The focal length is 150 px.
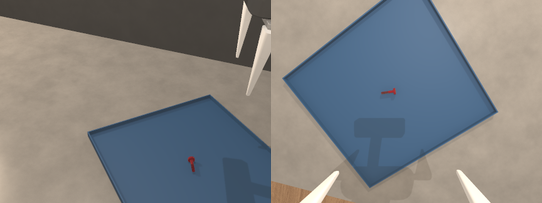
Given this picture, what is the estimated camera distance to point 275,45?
0.289 meters

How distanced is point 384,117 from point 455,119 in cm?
14.2

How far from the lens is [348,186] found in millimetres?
338

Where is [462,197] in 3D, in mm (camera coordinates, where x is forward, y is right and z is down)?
(333, 123, 213)

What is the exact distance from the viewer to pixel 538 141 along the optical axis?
303 millimetres

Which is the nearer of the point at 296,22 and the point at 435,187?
the point at 296,22

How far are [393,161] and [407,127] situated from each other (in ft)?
0.270

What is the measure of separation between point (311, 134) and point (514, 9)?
0.458 m

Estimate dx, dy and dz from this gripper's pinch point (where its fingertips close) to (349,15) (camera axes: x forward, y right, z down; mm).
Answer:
(142, -96, -219)

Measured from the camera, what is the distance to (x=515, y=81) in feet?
0.932

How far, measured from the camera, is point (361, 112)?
303 mm

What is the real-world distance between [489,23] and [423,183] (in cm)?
34.3

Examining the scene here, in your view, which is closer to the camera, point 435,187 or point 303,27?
point 303,27

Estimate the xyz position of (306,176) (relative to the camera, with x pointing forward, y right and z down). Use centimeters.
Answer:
(33.8, -22.4, 16.9)

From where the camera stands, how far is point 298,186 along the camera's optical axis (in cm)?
34.3

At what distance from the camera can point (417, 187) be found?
0.332 metres

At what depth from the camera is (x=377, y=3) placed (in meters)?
0.258

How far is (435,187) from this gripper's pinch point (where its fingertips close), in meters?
0.246

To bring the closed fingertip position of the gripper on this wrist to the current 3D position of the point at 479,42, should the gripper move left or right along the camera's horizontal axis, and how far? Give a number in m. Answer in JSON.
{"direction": "right", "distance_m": 0.141}

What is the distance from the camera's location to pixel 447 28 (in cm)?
26.1

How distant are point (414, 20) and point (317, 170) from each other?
1.222ft

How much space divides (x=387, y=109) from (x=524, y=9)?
0.994 feet

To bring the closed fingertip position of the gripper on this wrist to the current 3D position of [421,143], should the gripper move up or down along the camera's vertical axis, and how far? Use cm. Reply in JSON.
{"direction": "down", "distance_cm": 2.6}

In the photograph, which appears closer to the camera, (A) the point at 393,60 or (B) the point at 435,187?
(A) the point at 393,60

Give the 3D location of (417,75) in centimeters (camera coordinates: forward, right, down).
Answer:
(28.6, 2.1, -4.9)
